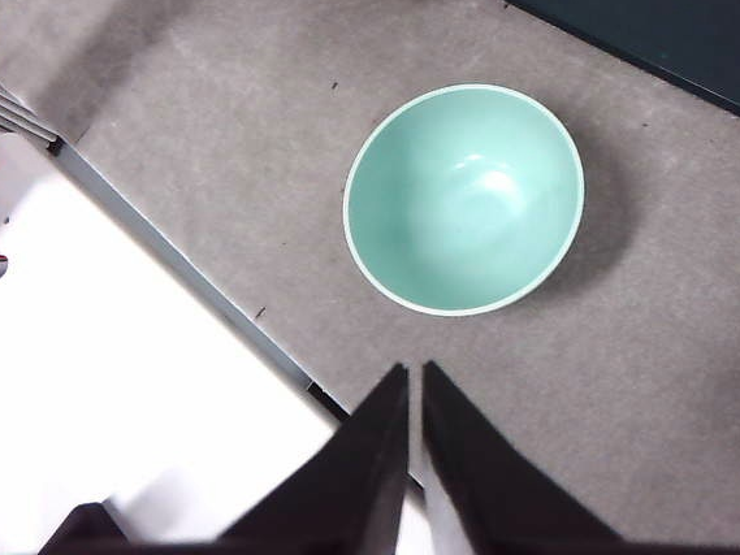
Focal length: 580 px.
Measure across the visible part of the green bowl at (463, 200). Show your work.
Physical size ≈ 11.9 cm
Edges: (343, 200), (583, 200)
Apparent size = 583 - 343 = 240 px
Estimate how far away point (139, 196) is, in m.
0.419
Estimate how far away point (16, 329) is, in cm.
41.9
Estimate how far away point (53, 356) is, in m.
0.401
